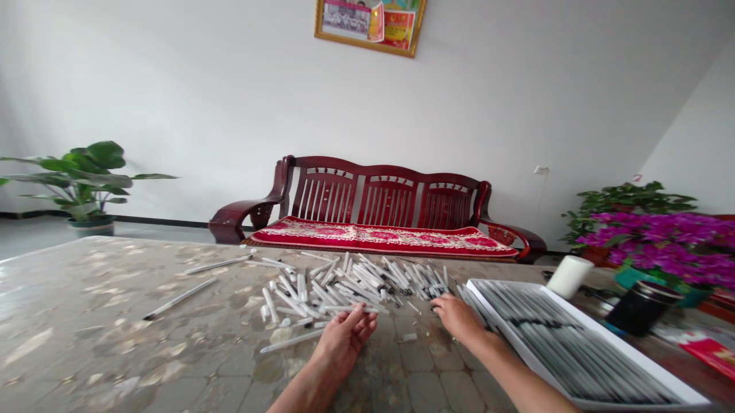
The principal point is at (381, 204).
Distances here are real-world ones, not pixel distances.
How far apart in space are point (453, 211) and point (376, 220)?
68.6cm

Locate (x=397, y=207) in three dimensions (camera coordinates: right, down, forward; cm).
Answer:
(12.7, 3.7, 147.9)

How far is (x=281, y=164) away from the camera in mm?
1291

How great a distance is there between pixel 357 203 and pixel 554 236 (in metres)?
2.191

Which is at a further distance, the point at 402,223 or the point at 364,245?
the point at 402,223

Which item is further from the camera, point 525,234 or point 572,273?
point 525,234

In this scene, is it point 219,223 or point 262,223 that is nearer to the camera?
point 219,223

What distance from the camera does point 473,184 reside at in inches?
63.14

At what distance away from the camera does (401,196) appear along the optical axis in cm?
149.1

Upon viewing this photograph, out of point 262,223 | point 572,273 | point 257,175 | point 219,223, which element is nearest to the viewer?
point 572,273

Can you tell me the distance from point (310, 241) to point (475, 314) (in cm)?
80.9

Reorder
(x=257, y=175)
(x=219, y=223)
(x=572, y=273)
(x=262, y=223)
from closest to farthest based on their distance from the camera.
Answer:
(x=572, y=273), (x=219, y=223), (x=262, y=223), (x=257, y=175)

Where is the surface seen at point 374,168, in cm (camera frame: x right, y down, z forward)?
(-5.7, -36.8, 141.6)

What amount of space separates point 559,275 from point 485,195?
3.656 ft

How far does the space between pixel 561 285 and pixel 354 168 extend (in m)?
1.364

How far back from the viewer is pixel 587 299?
0.596 meters

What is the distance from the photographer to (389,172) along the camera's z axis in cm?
146.5

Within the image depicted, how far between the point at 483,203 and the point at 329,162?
138.3 centimetres

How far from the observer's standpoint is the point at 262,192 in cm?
139.9

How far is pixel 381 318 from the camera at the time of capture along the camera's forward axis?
1.315 ft

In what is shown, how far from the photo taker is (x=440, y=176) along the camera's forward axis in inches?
60.53

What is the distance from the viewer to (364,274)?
527mm

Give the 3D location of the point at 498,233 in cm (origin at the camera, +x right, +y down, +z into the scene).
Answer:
(88.5, 29.8, 137.1)
